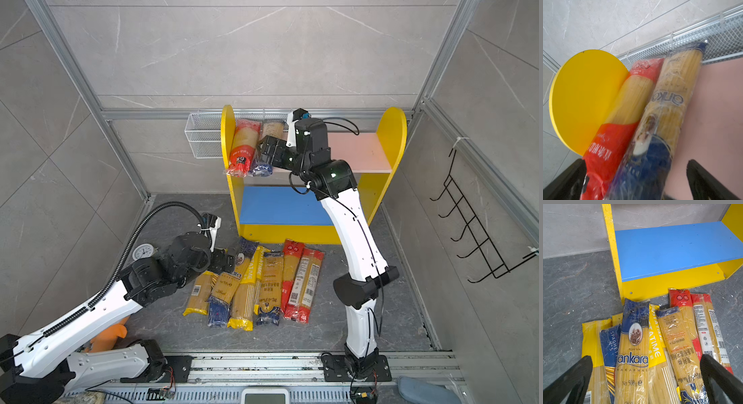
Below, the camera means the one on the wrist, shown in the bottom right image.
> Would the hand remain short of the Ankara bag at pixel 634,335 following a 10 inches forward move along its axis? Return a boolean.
false
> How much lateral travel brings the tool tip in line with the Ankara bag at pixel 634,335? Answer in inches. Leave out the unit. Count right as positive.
-1.2
